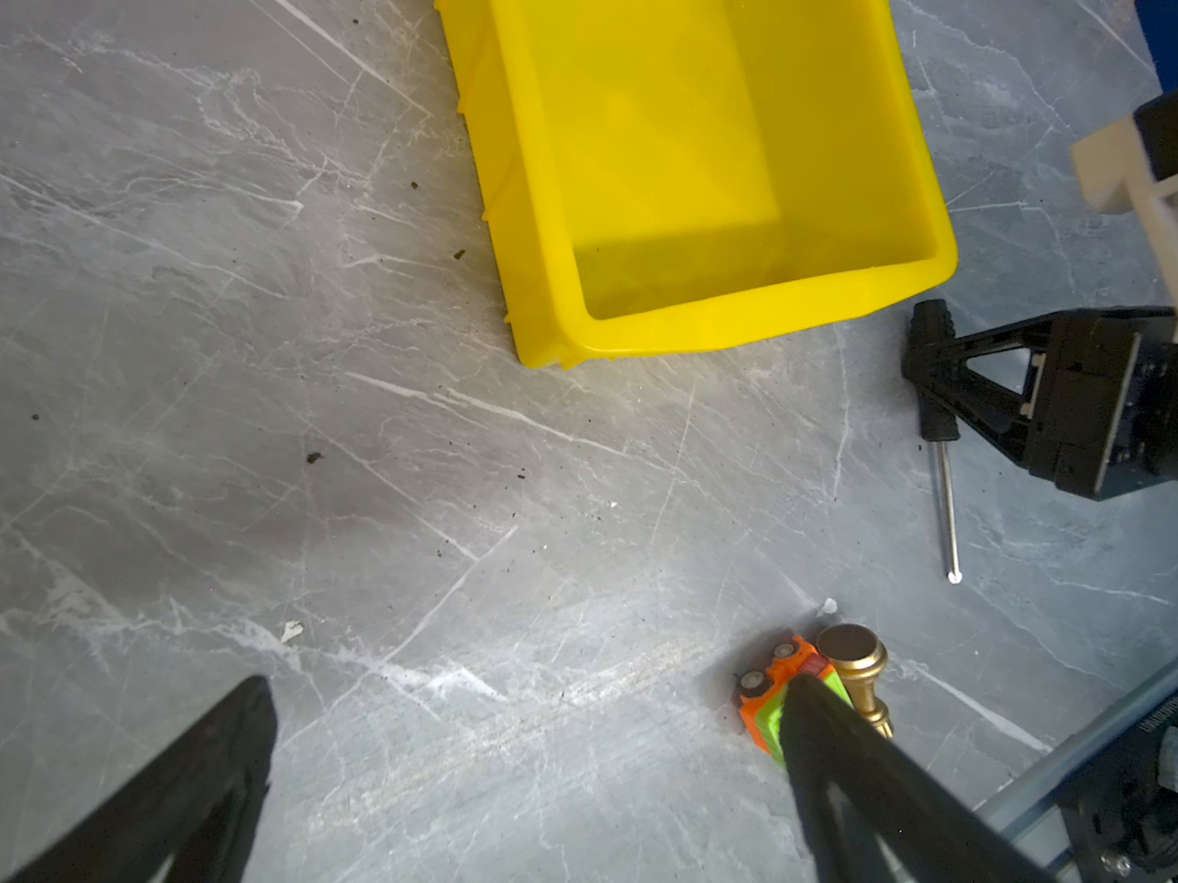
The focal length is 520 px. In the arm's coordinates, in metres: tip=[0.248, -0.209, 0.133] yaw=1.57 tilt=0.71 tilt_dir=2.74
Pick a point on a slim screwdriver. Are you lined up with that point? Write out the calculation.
Slim screwdriver: pixel (947, 508)
Going straight down, the gripper lands at: (445, 596)
Gap right in the image ≈ 0.279 m
Gap up in the image ≈ 0.031 m
Image right, in the arm's axes = (cos(yaw), sin(yaw)) = (cos(1.57), sin(1.57)) = (0.001, 1.000)
Image up, in the arm's axes = (-sin(yaw), cos(yaw)) = (-1.000, 0.001)
Move = gap right * image right + gap up * image up = 0.279 * (0.001, 1.000) + 0.031 * (-1.000, 0.001) = (-0.031, 0.279) m
New position = tip + move = (0.248, -0.209) + (-0.031, 0.279) = (0.217, 0.070) m
Length of the move = sqrt((-0.031)^2 + 0.279^2) = 0.281 m
Lined up (within 0.02 m)? 0.281 >= 0.02, so no
